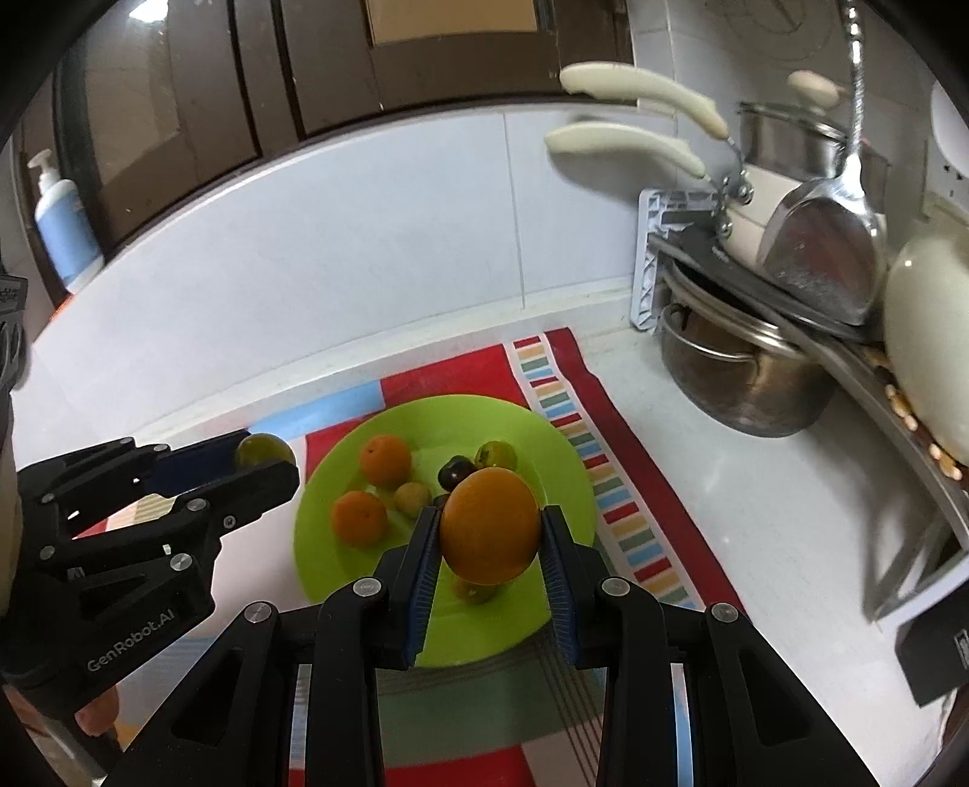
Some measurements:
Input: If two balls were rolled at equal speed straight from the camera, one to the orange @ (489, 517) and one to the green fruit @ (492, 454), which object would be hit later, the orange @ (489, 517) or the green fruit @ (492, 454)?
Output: The green fruit.
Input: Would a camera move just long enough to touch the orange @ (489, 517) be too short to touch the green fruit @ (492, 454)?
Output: Yes.
